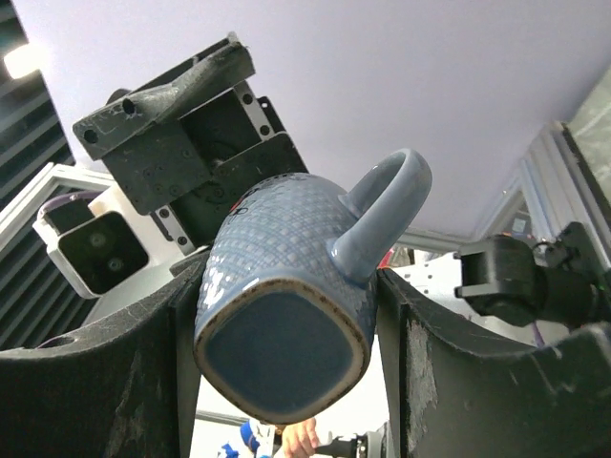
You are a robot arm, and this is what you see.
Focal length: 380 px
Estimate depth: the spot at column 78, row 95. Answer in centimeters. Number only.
68.6
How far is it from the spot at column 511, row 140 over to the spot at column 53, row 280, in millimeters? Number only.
2671
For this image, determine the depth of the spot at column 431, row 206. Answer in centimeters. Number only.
75.5
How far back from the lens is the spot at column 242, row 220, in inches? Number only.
5.0
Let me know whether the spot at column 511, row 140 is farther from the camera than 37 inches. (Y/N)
N.
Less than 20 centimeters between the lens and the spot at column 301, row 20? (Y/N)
N.
